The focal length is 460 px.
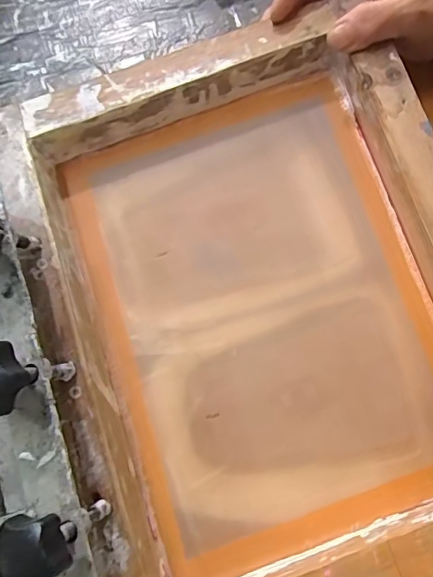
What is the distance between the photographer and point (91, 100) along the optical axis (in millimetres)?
317

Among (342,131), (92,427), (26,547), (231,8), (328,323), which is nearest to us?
(26,547)

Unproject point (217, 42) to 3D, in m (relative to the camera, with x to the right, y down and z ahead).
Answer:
(0.003, -0.161, 0.315)

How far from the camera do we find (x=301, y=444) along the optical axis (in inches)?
10.80

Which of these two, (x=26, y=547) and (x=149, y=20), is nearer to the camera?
(x=26, y=547)

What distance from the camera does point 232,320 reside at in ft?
0.992

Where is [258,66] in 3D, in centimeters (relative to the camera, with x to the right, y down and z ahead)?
(2.9, -14.7, 31.5)

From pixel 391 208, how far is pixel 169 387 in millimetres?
188

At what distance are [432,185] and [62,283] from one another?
23.1 cm

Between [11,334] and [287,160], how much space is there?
20.7cm

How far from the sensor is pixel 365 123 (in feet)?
1.003

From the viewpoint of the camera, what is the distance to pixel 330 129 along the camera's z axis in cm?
32.1

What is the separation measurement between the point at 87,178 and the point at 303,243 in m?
0.157

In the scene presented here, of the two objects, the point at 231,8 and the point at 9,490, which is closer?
the point at 9,490

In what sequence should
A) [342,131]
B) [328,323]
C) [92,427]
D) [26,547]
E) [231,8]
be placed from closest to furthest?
[26,547] < [92,427] < [328,323] < [342,131] < [231,8]

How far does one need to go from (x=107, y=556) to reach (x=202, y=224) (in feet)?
0.679

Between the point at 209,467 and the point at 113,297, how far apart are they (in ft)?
0.416

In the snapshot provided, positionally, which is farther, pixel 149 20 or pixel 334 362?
pixel 149 20

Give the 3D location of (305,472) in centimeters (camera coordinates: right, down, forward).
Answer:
(5.5, 11.3, 26.9)

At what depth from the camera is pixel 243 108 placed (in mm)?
337

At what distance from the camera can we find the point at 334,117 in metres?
0.322

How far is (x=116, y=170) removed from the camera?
33.4cm

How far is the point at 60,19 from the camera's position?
45.1 cm
